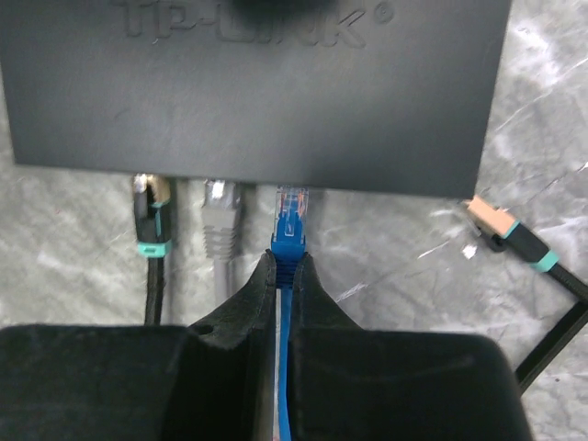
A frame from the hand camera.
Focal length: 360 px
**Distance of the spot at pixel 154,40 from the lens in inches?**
4.4

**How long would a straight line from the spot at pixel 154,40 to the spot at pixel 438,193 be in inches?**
4.0

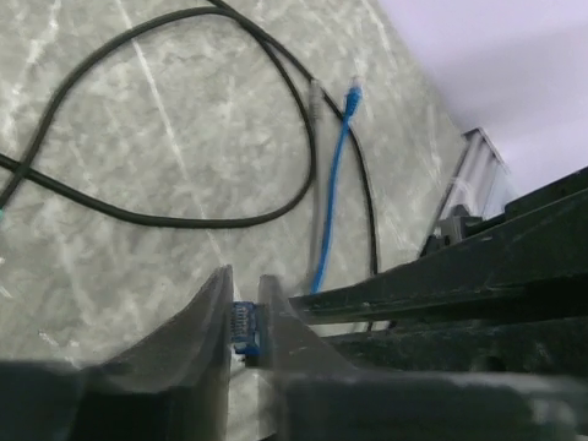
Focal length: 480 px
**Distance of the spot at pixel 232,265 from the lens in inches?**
13.8

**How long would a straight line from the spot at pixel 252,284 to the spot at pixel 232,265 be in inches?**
0.9

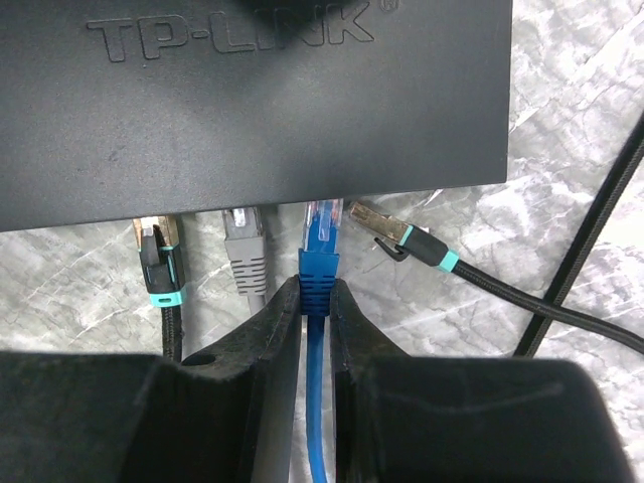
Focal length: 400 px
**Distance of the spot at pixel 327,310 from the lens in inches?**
5.4

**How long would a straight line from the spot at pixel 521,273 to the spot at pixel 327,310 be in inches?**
3.3

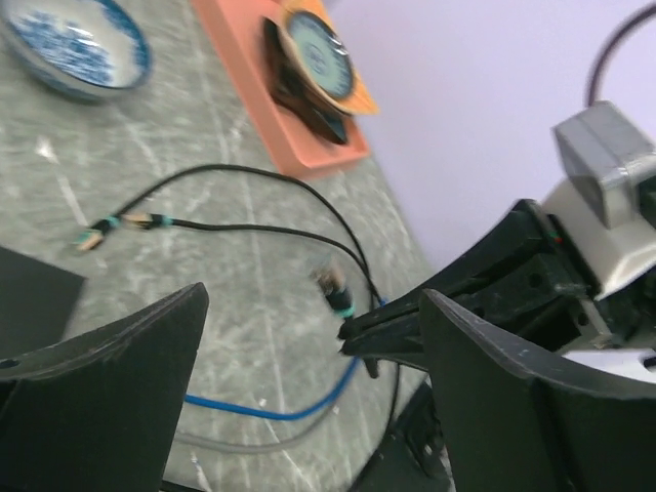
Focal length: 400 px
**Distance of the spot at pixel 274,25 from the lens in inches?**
22.5

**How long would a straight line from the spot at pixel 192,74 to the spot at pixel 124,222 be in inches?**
9.6

